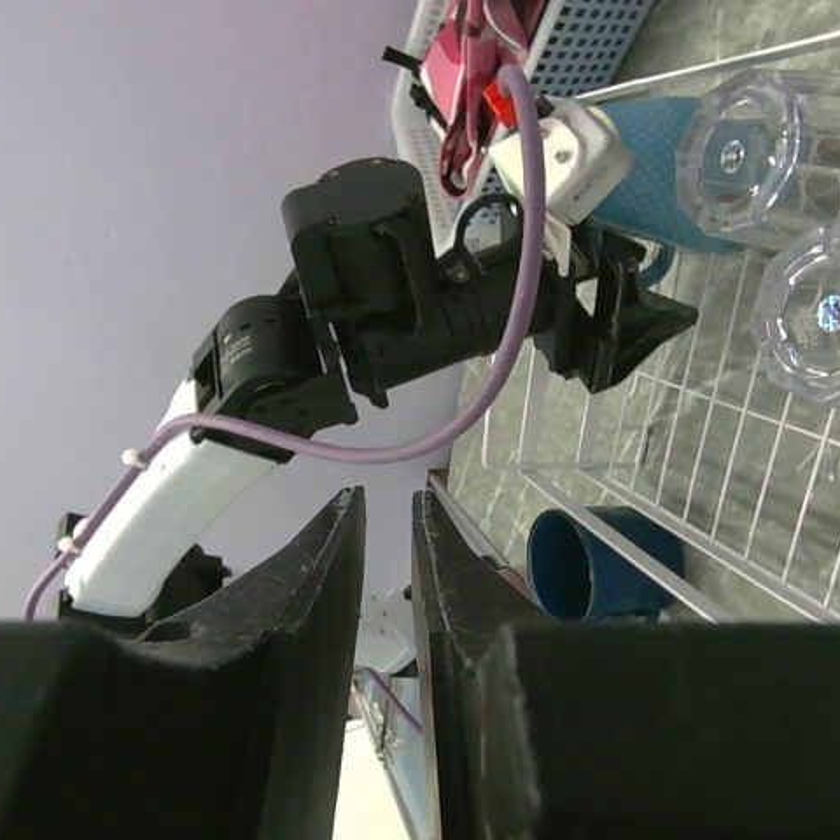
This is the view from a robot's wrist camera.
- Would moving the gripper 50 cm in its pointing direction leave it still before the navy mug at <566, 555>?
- No
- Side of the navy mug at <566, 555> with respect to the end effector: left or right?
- Right
